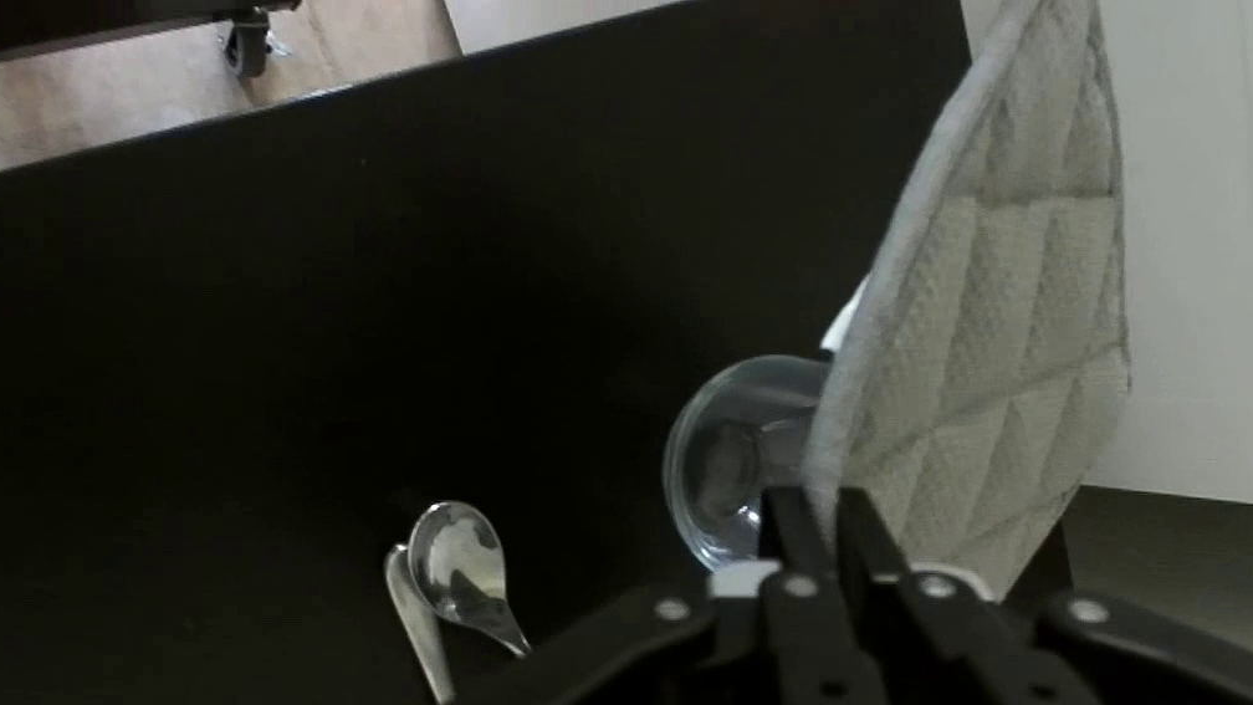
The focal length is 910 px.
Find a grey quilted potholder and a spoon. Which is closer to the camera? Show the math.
Grey quilted potholder: at (973, 295), depth ≈ 18.8 cm
Spoon: at (455, 547), depth ≈ 30.1 cm
Depths: 18.8 < 30.1
Answer: grey quilted potholder
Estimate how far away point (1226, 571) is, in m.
0.696
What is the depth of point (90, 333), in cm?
25.5
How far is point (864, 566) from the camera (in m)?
0.138
